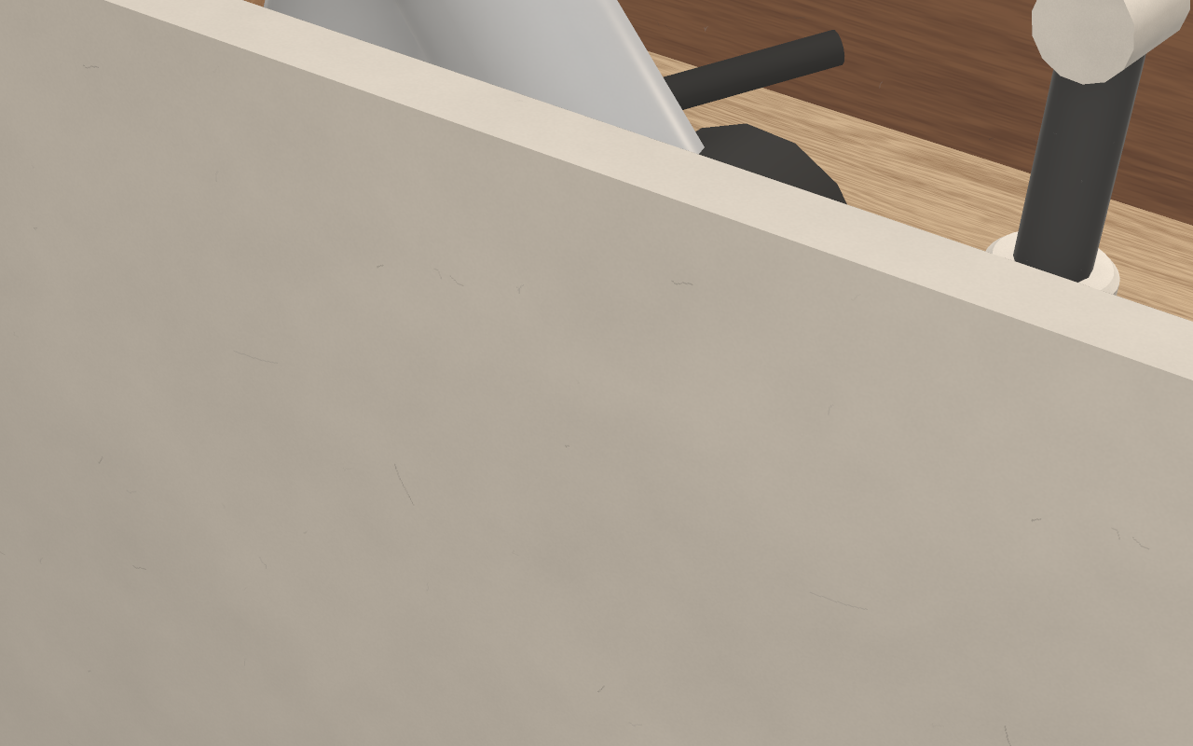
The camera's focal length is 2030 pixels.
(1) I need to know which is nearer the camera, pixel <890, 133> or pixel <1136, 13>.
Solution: Pixel <1136, 13>.
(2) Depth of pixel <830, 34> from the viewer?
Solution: 47.7 in.
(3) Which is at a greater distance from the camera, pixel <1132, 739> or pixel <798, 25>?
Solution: Pixel <798, 25>.
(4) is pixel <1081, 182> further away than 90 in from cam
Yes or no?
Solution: No.
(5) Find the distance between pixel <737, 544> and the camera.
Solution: 18.8 in.
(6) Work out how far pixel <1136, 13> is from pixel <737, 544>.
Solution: 23.1 in.
